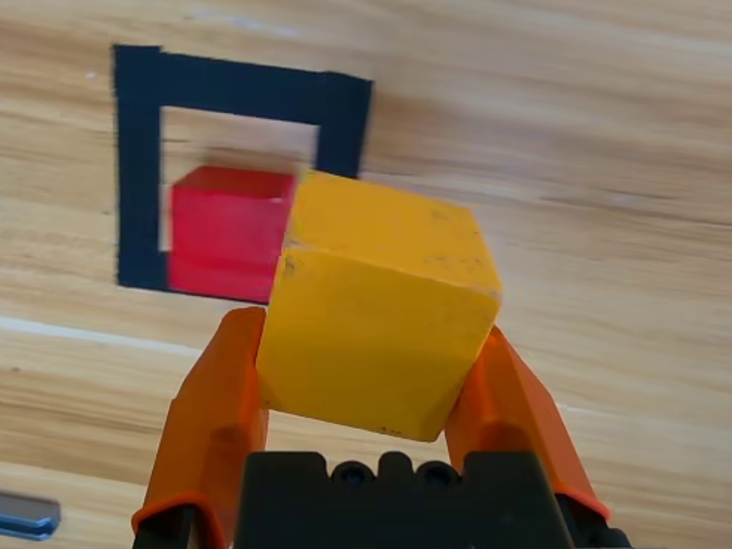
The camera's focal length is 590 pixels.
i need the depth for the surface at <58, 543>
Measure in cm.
The surface at <58, 543> sits about 32.4 cm away.
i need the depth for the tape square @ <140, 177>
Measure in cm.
The tape square @ <140, 177> sits about 24.1 cm away.
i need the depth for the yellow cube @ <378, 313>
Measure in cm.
The yellow cube @ <378, 313> sits about 11.3 cm away.
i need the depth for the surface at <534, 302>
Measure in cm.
The surface at <534, 302> sits about 25.8 cm away.
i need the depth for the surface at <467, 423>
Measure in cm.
The surface at <467, 423> sits about 11.4 cm away.
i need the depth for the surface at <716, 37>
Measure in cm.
The surface at <716, 37> sits about 21.6 cm away.
